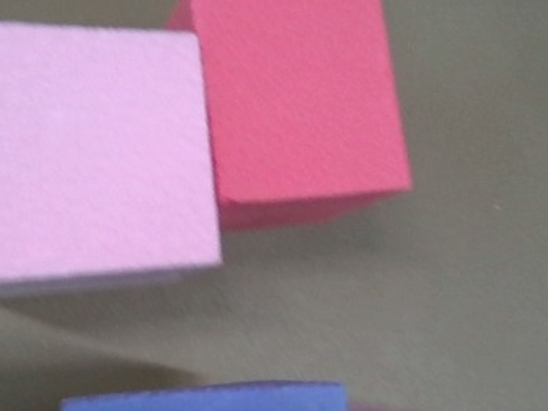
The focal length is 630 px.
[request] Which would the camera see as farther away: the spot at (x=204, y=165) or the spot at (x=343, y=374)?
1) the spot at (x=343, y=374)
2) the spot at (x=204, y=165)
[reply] 1)
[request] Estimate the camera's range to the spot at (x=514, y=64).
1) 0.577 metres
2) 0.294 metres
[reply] 2)
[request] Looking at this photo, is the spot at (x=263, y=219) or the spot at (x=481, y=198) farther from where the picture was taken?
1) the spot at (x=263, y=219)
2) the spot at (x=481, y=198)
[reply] 2)
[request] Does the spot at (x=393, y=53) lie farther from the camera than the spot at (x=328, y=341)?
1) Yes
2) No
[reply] 1)
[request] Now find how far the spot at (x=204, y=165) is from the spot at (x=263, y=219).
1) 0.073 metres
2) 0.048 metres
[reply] 2)
